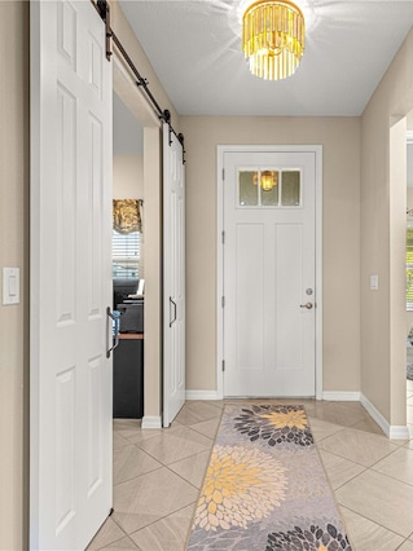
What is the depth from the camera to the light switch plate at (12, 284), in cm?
125.6
